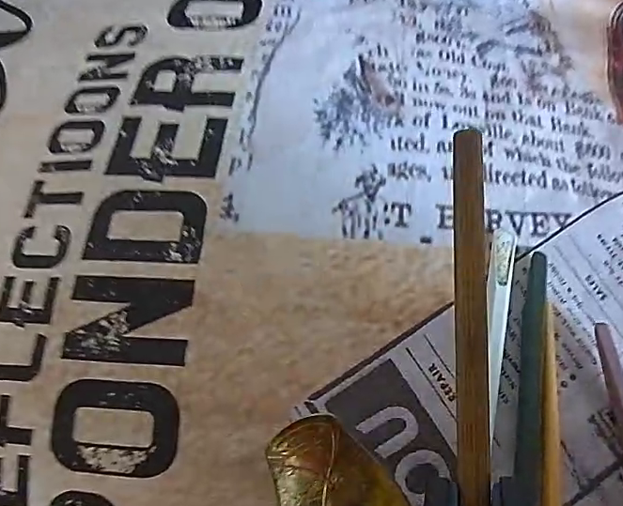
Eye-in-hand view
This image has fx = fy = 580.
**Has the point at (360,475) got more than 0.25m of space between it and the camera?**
No.

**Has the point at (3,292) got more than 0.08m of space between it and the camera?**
Yes.

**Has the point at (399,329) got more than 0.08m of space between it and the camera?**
Yes.

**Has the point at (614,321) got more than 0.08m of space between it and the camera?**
Yes.

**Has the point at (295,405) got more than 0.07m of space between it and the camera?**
Yes.

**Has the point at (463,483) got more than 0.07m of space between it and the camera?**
Yes.

